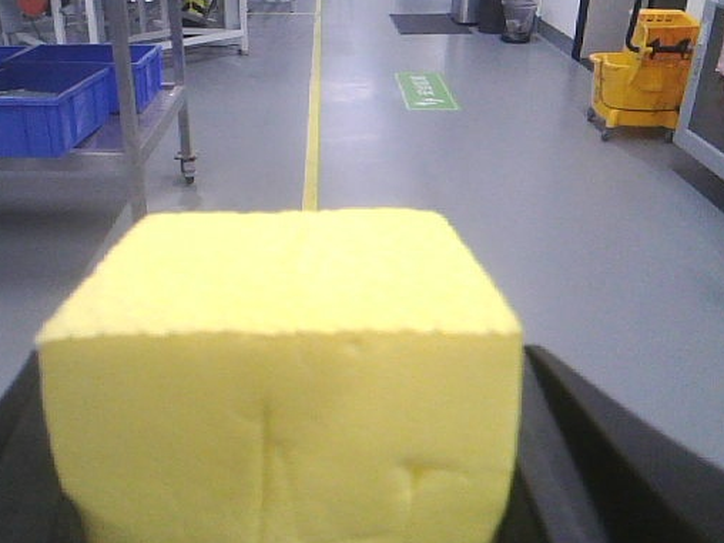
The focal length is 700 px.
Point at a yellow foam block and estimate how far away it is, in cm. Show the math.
Position in the image: (285, 369)
Edges: (42, 389), (520, 389)
Apparent size = 520 - 42 = 478 px
Actual size ~ 5.4 cm
Distance from the camera = focal length * actual size / apparent size = 700 * 5.4 / 478 = 7.9 cm
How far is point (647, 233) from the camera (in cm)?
227.5
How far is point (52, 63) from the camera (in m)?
2.306
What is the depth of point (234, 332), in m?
0.075
